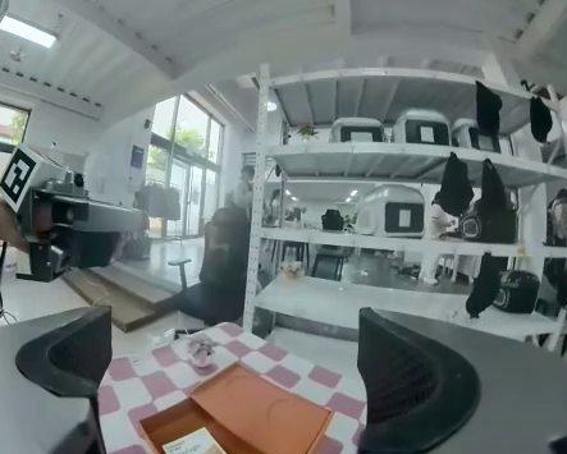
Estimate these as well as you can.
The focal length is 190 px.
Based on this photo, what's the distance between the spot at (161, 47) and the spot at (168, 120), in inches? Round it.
Approx. 112 inches

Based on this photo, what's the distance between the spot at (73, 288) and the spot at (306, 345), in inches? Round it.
Approx. 104 inches

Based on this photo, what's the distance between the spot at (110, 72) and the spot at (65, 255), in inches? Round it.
Approx. 117 inches

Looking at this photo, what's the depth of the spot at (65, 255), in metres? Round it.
Approx. 0.14 metres

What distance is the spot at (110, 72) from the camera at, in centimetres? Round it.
Approx. 136 centimetres

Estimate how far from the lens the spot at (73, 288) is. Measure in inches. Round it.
Approx. 56 inches

